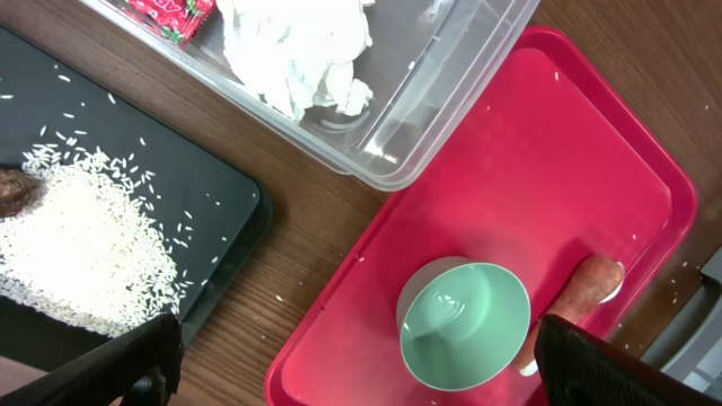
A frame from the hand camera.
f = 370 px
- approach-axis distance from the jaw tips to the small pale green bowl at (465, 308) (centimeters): 20.1
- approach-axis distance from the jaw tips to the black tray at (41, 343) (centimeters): 12.7
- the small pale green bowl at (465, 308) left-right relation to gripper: right
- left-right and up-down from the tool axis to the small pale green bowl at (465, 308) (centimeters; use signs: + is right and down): [10.0, 17.2]
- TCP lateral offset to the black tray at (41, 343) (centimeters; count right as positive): -24.0
